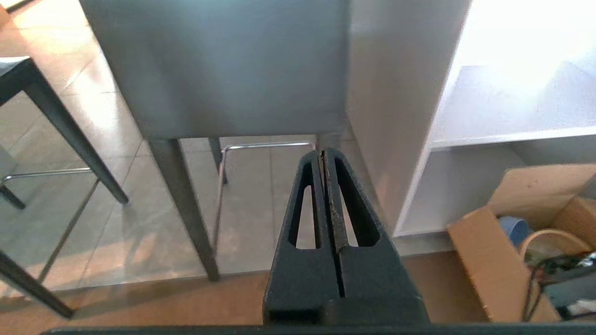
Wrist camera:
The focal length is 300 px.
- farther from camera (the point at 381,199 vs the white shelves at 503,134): point at 381,199
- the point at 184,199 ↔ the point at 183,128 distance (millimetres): 195
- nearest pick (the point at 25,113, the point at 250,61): point at 250,61
